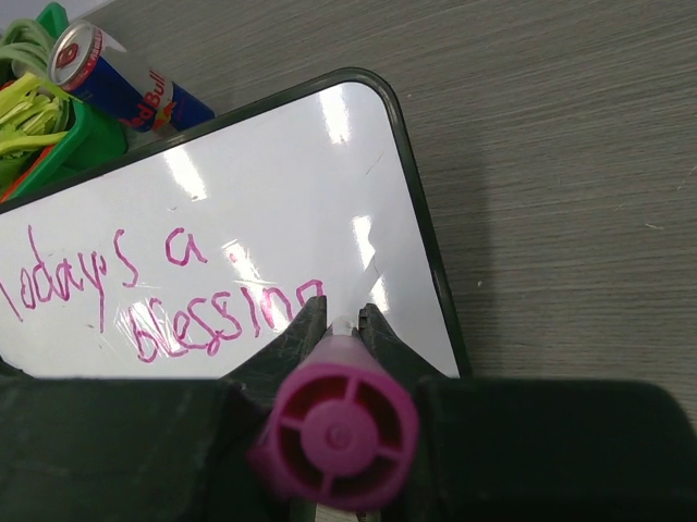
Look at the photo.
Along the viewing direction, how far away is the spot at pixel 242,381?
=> roughly 0.079 meters
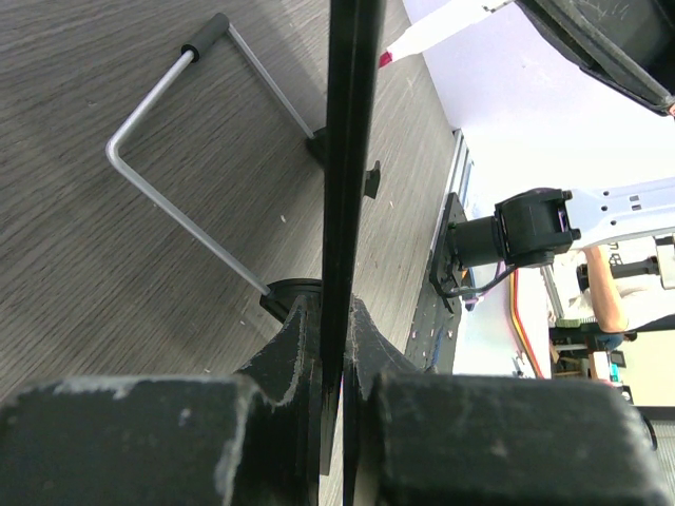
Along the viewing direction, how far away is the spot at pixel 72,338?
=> roughly 0.153 meters
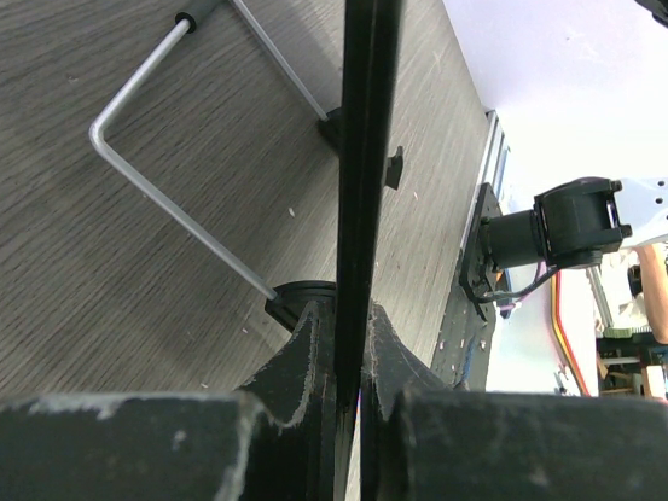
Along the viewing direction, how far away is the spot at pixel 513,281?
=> roughly 0.639 meters
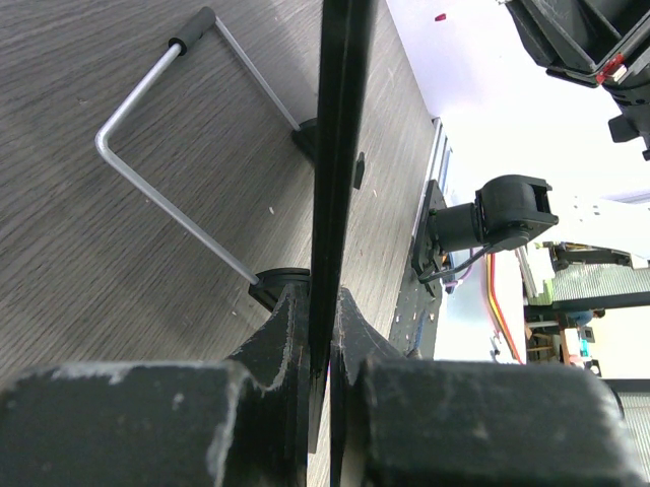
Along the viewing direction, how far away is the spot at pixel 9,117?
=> roughly 0.150 meters
